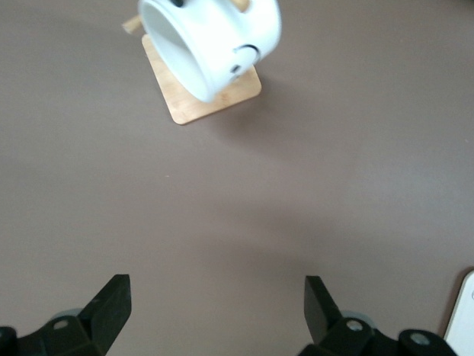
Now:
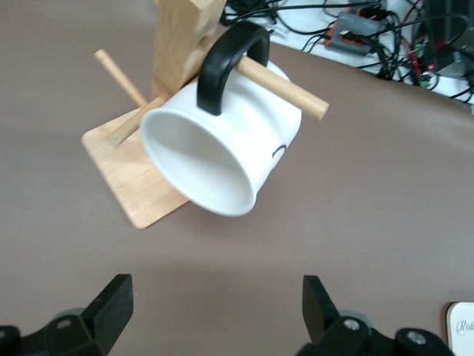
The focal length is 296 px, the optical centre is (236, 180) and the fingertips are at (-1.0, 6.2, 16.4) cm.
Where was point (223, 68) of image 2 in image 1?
out of view
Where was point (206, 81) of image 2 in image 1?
out of view
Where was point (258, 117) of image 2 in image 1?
[217, 10]
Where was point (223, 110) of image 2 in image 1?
[187, 0]
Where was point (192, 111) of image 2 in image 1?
[163, 3]
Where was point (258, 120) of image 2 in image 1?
[217, 13]
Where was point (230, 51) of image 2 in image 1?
out of view
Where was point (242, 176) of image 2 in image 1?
[203, 76]
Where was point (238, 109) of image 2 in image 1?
[200, 1]
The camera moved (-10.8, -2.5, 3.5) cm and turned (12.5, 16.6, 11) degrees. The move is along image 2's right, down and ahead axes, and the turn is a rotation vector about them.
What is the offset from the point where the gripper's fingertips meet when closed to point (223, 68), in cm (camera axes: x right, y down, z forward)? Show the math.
Match in image 1: out of view, so can't triangulate
Depth ≈ 15.5 cm
Right of the camera = (x - centre x) · depth / focal length = (223 - 236) · 15.5 / 296 = -0.7 cm
Down from the camera = (y - centre y) · depth / focal length = (68 - 180) · 15.5 / 296 = -5.9 cm
From the fingertips = (right, down, depth) - fingertips = (-0.7, -5.9, 15.5) - (-1.0, 6.2, 16.4) = (0.3, -12.1, -0.9) cm
Between the fingers? no
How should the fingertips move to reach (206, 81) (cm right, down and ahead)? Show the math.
Match in image 1: out of view, so can't triangulate
Depth ≈ 15.9 cm
Right of the camera = (x - centre x) · depth / focal length = (206 - 236) · 15.9 / 296 = -1.6 cm
Down from the camera = (y - centre y) · depth / focal length = (81 - 180) · 15.9 / 296 = -5.3 cm
From the fingertips = (right, down, depth) - fingertips = (-1.6, -5.3, 15.9) - (-1.0, 6.2, 16.4) = (-0.6, -11.5, -0.5) cm
Between the fingers? no
